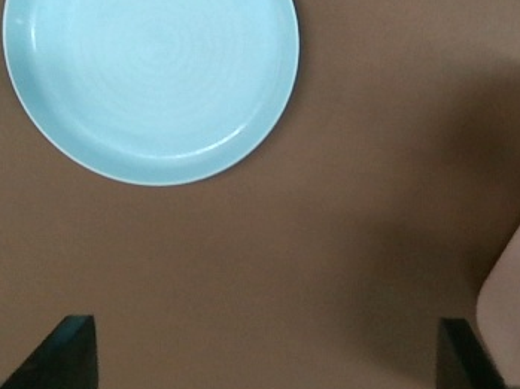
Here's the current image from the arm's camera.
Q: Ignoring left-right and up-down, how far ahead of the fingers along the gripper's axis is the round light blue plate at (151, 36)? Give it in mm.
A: 224 mm along the approach axis.
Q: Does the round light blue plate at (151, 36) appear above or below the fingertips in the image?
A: The round light blue plate at (151, 36) appears above the fingertips in the image.
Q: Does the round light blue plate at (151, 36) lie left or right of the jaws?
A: Confirmed: left.
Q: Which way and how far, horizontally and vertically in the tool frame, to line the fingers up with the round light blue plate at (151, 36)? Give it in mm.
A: Go 89 mm left and 105 mm up.
